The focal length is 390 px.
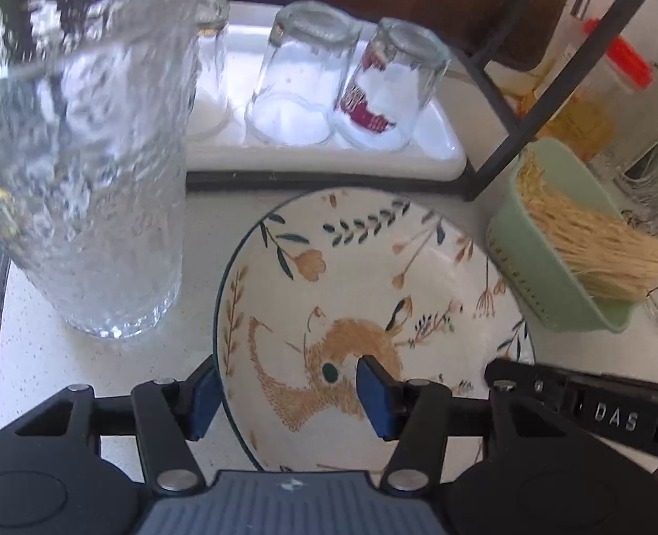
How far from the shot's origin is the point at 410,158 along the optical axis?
257mm

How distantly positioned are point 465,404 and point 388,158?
0.620 feet

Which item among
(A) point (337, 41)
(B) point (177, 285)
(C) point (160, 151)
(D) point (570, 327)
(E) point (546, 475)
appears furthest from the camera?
(D) point (570, 327)

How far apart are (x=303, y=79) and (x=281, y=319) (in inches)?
5.97

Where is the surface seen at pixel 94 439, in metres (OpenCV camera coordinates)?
(-0.051, 0.038, 0.069)

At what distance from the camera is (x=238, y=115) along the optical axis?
0.24 meters

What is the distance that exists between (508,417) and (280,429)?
0.380 feet

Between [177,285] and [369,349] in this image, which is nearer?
[177,285]

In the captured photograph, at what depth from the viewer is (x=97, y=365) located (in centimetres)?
16.1

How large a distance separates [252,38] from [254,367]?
24.6 cm

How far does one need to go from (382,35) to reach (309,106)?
0.227 feet

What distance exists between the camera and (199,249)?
8.08 inches

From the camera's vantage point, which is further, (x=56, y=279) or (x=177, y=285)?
(x=177, y=285)

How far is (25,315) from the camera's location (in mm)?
157

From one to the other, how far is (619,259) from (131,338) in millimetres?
307

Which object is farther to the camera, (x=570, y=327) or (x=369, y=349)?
(x=570, y=327)

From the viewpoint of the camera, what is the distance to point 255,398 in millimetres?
166

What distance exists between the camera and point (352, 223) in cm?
20.8

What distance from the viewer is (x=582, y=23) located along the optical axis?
27.8 centimetres

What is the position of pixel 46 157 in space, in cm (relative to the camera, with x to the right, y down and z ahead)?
(-6.0, -2.4, 6.6)

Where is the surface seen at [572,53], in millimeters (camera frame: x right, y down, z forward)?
(256, -219, 301)

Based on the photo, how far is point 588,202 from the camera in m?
0.28

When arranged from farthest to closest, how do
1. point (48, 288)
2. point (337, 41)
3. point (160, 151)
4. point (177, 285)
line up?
point (337, 41) → point (177, 285) → point (48, 288) → point (160, 151)
